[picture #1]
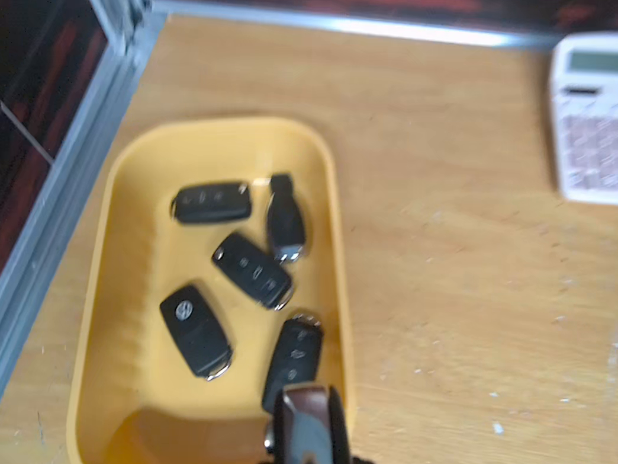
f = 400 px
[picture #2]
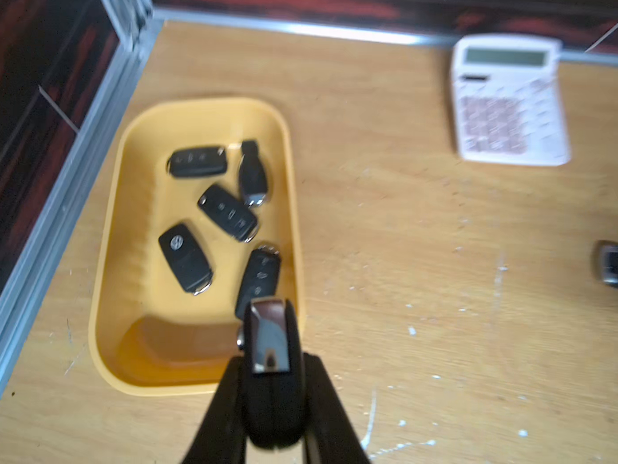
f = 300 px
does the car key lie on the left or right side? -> Left
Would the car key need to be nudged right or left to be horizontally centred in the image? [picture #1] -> Right
